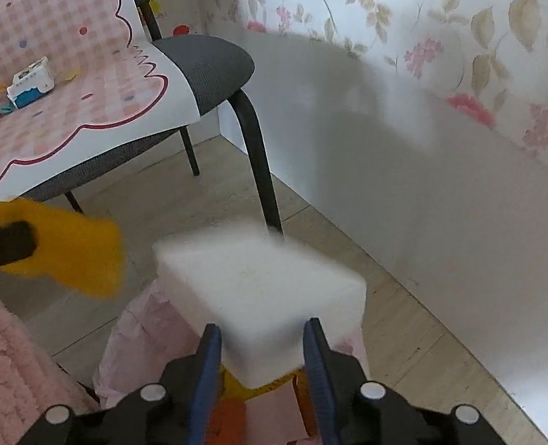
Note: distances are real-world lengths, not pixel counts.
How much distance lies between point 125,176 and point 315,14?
752 millimetres

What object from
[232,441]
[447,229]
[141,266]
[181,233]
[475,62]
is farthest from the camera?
[181,233]

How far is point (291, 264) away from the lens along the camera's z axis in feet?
0.446

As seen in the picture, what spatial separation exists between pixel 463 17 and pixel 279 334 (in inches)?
16.62

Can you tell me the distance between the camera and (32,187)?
0.217 m

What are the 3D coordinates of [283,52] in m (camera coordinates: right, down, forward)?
(0.024, -0.361, 0.606)

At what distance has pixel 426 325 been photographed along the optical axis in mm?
586

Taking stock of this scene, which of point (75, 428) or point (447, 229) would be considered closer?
point (75, 428)

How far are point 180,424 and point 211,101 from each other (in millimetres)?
268

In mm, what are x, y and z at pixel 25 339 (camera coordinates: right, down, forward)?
(-216, 95, 200)

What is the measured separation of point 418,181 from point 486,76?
0.734ft

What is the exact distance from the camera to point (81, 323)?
597 mm

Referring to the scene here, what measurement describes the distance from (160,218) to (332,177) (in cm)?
44.7

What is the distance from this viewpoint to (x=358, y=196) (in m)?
0.647

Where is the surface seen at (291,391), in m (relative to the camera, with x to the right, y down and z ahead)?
(0.024, 0.216, 0.368)

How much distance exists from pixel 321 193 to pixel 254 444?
559 millimetres

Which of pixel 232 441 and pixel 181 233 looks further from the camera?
pixel 181 233

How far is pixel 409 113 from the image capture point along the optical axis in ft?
1.455

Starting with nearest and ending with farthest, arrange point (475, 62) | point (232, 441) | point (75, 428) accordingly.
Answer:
point (75, 428)
point (475, 62)
point (232, 441)

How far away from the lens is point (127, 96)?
26.1cm

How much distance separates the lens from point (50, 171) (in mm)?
220

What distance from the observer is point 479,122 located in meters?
0.349

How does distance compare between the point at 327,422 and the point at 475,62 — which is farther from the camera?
the point at 475,62
